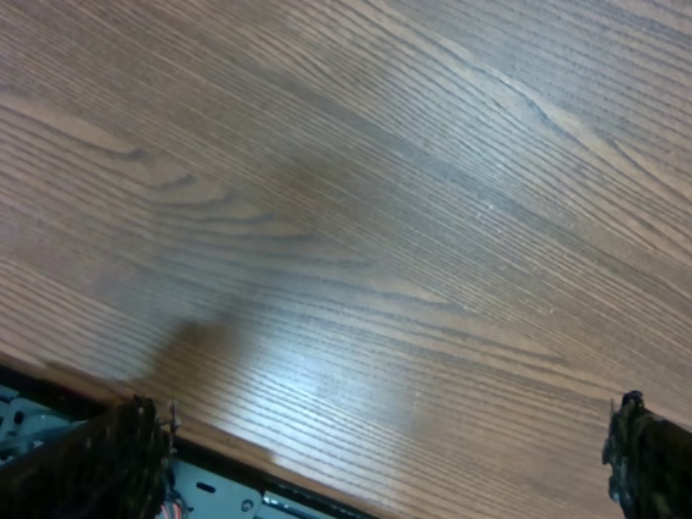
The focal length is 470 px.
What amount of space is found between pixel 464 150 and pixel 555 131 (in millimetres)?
67

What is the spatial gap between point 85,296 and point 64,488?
0.34m

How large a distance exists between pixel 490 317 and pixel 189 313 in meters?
0.23

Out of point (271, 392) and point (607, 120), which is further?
point (271, 392)

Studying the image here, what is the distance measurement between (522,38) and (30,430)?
0.46 metres

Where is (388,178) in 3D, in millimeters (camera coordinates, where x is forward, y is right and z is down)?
(338, 31, -59)

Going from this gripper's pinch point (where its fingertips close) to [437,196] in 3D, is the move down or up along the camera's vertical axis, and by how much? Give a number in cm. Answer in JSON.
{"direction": "up", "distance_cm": 8.0}

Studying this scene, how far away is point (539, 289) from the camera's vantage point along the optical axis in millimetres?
352

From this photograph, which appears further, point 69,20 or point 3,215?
point 3,215

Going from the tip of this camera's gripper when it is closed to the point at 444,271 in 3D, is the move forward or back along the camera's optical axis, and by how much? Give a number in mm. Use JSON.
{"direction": "forward", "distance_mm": 258}

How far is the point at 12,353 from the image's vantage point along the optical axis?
15.32 inches

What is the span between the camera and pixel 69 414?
37.0 cm

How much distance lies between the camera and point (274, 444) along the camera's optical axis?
399 mm

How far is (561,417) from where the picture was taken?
379mm

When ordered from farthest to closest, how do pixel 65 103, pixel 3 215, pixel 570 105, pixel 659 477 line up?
1. pixel 3 215
2. pixel 65 103
3. pixel 570 105
4. pixel 659 477

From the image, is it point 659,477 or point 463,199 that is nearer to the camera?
point 659,477

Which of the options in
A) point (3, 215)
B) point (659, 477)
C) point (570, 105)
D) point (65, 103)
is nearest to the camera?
point (659, 477)

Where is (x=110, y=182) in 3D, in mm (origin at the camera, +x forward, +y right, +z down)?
(350, -167, -55)

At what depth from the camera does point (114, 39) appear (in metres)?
0.33

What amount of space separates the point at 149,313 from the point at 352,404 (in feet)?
0.57

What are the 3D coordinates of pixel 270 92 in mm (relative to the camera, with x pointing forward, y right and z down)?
(328, -51, -114)

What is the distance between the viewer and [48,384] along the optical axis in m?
0.37

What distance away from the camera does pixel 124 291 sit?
37.1cm

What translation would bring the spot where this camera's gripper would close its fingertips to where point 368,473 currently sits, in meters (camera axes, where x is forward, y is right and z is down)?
(0.308, 0.011, 0.151)

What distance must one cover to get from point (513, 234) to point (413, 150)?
0.324ft

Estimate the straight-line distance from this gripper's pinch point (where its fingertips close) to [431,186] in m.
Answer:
0.26

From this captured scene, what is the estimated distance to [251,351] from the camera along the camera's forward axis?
1.241 feet
